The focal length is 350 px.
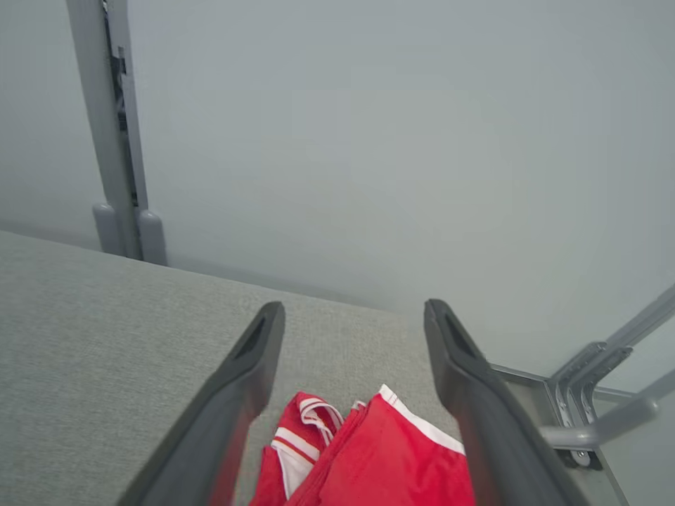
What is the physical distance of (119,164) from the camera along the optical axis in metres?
0.580

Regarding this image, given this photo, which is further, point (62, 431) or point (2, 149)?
point (2, 149)

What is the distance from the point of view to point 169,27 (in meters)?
0.460

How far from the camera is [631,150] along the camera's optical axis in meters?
0.493

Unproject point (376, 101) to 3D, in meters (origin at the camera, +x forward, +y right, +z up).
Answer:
(0.492, 0.054, 0.207)

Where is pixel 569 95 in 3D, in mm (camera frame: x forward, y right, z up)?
(463, 311, 211)

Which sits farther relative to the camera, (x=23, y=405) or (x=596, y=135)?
(x=596, y=135)

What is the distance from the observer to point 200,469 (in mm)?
57

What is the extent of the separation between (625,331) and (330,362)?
2.271 ft

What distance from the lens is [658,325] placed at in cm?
65.9

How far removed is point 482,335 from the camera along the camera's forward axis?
0.746 metres

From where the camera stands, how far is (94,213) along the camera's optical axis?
619 millimetres

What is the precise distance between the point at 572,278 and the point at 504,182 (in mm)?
262

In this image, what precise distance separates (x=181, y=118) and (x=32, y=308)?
0.330 metres

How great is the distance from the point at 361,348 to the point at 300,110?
341mm

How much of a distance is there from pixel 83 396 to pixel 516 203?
0.601 metres

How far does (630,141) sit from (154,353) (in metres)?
0.660

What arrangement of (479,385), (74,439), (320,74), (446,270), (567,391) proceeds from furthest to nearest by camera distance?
1. (567,391)
2. (446,270)
3. (320,74)
4. (74,439)
5. (479,385)

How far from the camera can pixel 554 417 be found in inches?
28.25

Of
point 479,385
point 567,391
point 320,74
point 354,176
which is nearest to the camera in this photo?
point 479,385

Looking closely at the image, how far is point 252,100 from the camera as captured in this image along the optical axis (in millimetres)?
504

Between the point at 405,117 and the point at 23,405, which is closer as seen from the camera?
the point at 23,405

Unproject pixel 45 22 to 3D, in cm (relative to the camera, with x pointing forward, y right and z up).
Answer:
(45.7, -37.1, 29.3)
